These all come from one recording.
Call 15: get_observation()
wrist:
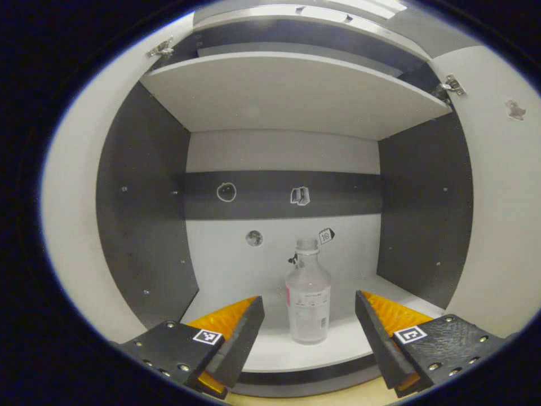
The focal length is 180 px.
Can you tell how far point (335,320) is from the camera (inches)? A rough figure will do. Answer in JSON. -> {"value_in": 10}
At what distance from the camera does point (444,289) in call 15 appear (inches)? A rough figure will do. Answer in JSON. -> {"value_in": 7}
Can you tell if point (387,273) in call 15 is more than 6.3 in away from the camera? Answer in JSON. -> {"value": true}
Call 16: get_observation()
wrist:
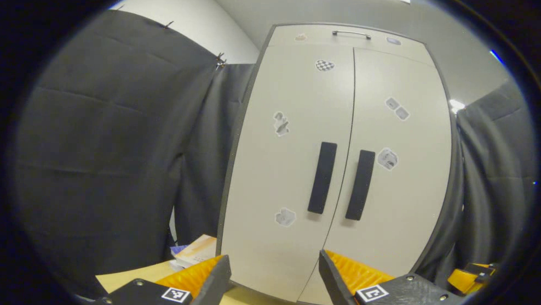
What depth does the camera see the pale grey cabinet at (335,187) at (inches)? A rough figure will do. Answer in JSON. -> {"value_in": 13}
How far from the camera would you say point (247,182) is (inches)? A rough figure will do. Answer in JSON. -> {"value_in": 16}
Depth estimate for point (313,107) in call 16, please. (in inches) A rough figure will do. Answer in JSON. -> {"value_in": 15}
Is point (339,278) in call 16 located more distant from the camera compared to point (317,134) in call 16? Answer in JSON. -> {"value": false}
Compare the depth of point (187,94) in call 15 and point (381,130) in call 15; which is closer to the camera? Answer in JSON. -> {"value": "point (187,94) in call 15"}
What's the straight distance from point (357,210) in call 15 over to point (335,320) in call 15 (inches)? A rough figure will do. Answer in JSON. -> {"value_in": 12}
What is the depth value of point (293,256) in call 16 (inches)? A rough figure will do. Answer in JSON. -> {"value_in": 13}
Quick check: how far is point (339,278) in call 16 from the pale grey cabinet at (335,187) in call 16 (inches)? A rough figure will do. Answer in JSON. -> {"value_in": 10}
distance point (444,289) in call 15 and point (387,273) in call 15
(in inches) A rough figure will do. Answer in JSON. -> {"value_in": 8}
